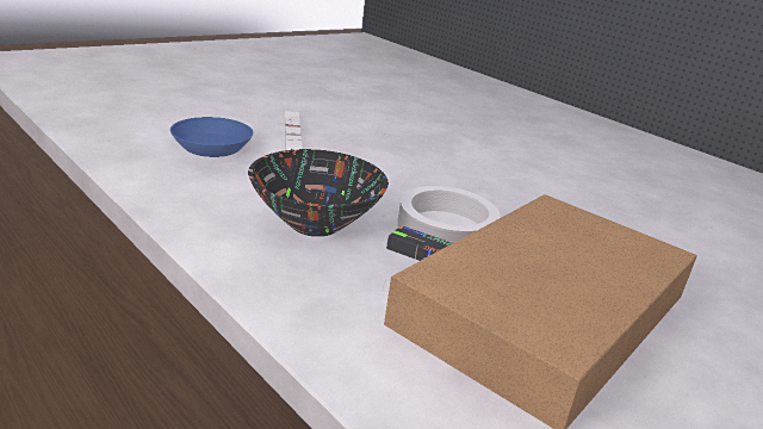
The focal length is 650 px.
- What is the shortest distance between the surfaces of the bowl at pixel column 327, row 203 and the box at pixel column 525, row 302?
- 0.082 m
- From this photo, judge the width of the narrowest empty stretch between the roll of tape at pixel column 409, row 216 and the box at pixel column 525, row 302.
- 0.014 m
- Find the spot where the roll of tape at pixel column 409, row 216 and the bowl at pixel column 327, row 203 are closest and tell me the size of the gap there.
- 0.028 m
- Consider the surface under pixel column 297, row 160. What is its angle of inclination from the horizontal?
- 61 deg
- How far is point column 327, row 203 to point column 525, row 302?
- 0.247 m
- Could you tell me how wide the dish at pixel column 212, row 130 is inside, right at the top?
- 0.089 m
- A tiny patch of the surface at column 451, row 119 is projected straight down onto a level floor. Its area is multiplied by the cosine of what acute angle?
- 0 deg
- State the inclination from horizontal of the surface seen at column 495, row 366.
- 90 deg
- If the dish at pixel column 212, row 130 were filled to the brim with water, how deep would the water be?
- 0.016 m
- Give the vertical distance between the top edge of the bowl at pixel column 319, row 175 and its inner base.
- 0.044 m
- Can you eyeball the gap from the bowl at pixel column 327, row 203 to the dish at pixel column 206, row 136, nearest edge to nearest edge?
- 0.108 m
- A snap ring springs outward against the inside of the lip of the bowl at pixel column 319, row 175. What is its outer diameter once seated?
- 0.119 m
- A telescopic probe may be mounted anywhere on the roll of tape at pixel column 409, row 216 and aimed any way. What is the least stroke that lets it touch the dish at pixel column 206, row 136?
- 0.204 m
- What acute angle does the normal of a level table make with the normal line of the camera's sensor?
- 64 deg
